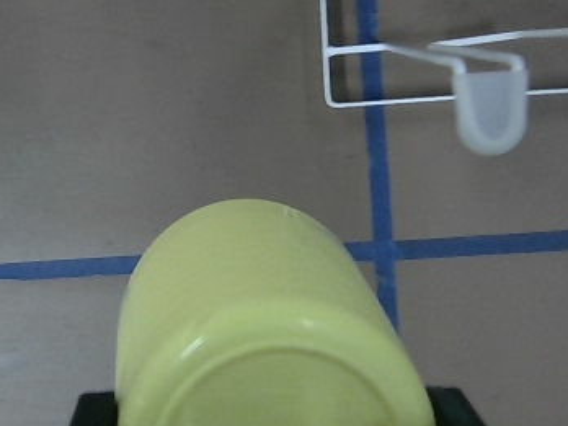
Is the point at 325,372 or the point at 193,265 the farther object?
the point at 193,265

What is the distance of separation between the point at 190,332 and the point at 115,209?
0.892 feet

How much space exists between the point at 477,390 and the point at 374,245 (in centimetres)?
9.1

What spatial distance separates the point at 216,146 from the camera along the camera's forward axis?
1.284 ft

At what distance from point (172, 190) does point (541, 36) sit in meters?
0.198

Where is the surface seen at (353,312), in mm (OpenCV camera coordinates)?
(13, 19, 147)

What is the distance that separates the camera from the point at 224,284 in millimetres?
153

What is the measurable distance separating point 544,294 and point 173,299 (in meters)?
0.284

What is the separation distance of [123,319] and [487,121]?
12.2 cm

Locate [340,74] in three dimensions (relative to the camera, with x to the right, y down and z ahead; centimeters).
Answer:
(2.8, -6.9, 38.0)

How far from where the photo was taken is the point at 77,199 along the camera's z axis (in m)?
0.400

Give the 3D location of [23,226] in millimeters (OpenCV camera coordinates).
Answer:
(-142, 8, 405)

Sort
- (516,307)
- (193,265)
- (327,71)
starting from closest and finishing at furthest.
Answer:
(193,265) → (327,71) → (516,307)

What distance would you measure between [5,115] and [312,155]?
6.51 inches

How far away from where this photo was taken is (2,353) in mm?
418

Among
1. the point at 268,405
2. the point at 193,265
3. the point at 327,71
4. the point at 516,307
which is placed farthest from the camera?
the point at 516,307

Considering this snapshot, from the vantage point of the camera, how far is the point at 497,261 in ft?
1.293

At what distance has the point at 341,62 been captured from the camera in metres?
0.378

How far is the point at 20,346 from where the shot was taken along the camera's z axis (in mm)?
417

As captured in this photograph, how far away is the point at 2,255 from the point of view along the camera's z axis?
408 mm

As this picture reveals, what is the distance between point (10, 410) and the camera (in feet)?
1.392

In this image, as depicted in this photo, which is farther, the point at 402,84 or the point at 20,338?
the point at 20,338

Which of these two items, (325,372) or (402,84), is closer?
(325,372)
